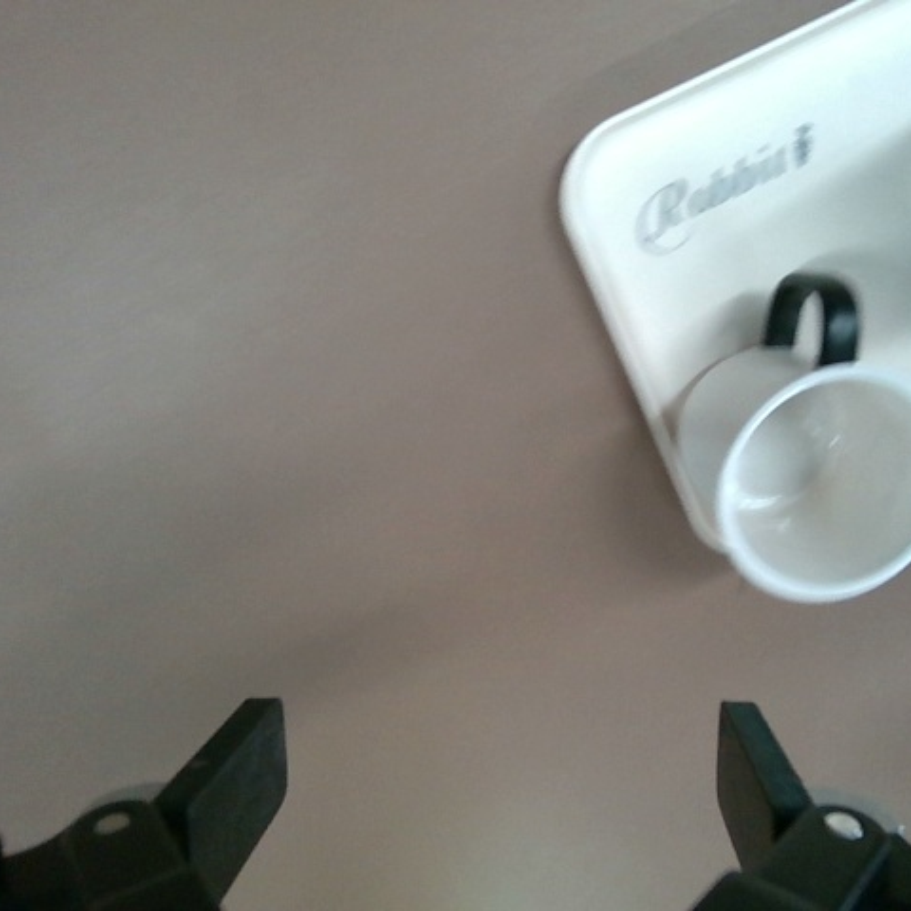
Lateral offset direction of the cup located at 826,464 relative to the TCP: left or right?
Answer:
right
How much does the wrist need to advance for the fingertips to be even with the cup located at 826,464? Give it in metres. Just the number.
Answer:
0.214
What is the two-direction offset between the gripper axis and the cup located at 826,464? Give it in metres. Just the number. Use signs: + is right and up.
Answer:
[0.152, 0.043]
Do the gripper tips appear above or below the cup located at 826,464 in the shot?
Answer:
below
